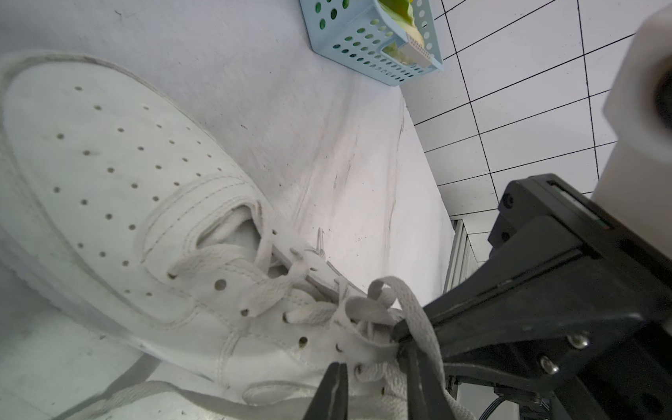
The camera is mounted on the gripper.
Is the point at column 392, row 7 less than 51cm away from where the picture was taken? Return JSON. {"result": true}
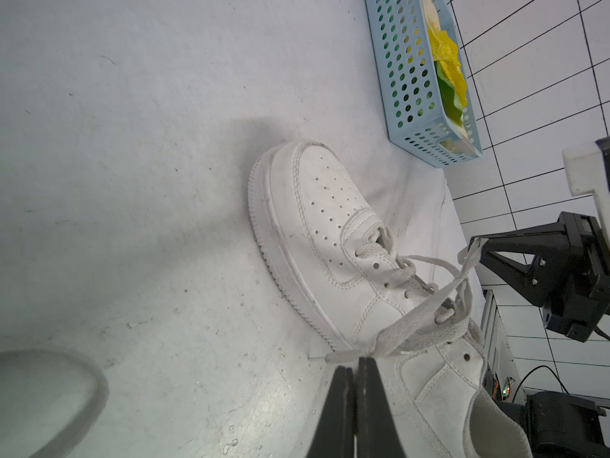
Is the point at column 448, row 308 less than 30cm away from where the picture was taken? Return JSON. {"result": true}
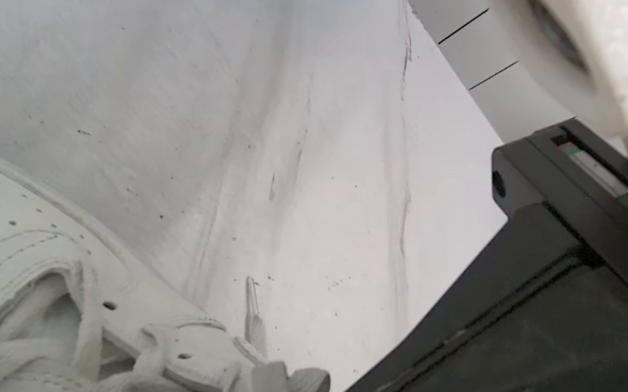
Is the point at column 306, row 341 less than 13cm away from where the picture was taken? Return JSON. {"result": false}
